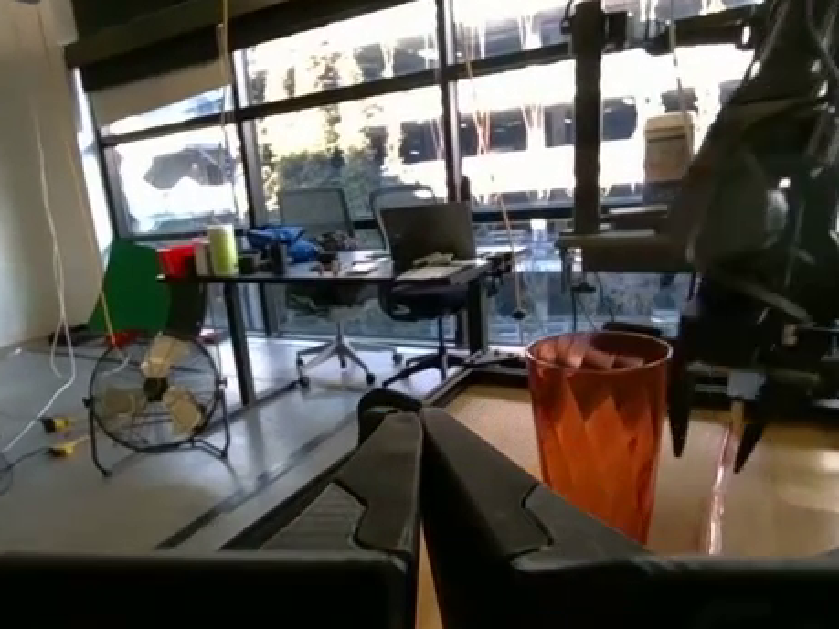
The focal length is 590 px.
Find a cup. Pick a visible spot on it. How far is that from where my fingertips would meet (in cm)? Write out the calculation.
Where the fingertips would meet: at (420, 437), depth ≈ 11.0 cm
Cup: at (598, 430), depth ≈ 37.9 cm
Forward = object depth − fingertip depth = 37.9 − 11.0 = 26.9 cm
Right of the fingertips ≈ 14.0 cm
Down from the fingertips ≈ 4.3 cm
Straight-line distance = √(forward² + right² + down²) = √(26.9² + 14.0² + 4.3²) = 30.6 cm
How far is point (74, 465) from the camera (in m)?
3.204
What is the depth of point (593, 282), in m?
1.249
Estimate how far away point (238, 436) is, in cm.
338.8
